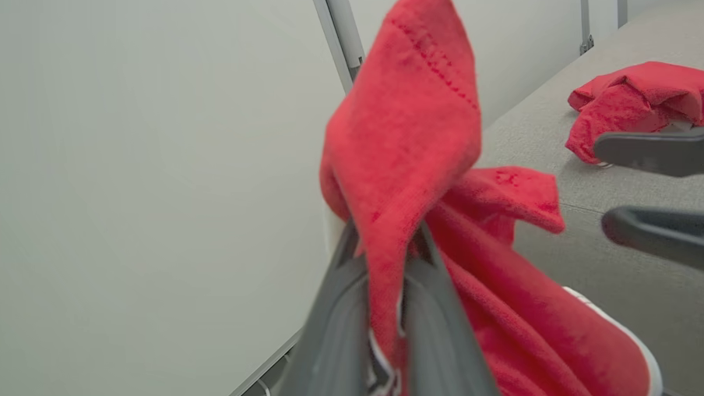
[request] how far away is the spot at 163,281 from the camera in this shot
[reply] 60.9 centimetres
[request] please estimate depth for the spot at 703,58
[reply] 52.8 centimetres
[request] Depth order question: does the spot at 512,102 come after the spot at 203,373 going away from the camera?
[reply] yes
